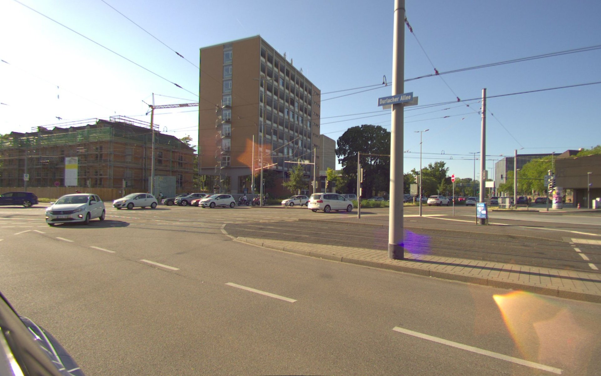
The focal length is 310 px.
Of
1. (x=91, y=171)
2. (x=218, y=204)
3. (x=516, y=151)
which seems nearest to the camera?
(x=218, y=204)

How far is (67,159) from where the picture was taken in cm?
5971

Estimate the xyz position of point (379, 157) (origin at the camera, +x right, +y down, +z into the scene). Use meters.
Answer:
(21.14, -7.32, 79.20)

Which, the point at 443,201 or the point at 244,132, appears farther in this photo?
the point at 244,132

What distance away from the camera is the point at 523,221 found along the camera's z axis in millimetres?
20800

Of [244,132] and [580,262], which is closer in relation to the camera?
[580,262]

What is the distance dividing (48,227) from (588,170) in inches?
2475

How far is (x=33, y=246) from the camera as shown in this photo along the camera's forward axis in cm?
893

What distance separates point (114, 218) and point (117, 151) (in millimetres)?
41725

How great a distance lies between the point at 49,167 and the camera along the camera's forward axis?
192ft

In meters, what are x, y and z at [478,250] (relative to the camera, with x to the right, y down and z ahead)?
(5.80, 1.95, 9.94)

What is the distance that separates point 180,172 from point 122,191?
16152 millimetres

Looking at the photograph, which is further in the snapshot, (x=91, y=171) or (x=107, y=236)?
(x=91, y=171)

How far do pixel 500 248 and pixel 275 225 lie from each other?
9.95 metres

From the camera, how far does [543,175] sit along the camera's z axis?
65263mm

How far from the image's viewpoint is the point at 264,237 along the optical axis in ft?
39.1

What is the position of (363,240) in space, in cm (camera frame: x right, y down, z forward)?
(249, 193, 1153)

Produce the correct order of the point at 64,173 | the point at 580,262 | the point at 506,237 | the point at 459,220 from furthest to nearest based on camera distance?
the point at 64,173
the point at 459,220
the point at 506,237
the point at 580,262

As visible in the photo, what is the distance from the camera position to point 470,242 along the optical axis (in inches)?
452

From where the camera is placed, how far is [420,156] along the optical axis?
172 ft

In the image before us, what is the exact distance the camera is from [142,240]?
1039 centimetres

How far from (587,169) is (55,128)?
92118 millimetres

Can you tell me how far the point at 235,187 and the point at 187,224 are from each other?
60589 millimetres
